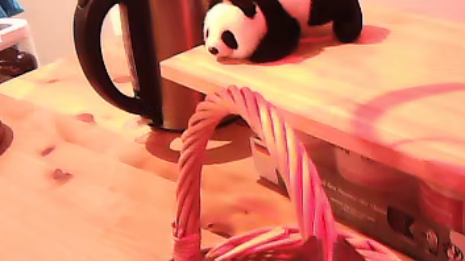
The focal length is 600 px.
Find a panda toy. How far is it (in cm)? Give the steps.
Position in the image: (262, 30)
Edges: (205, 38), (357, 0)
Size in the image = sqrt((357 - 205)^2 + (38 - 0)^2) = 157 px
Actual size: about 17.9 cm
Depth = focal length * actual size / size in the image = 600 * 17.9 / 157 = 68.4 cm
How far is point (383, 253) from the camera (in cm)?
39.7
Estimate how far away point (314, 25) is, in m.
0.693
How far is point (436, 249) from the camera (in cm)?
54.1
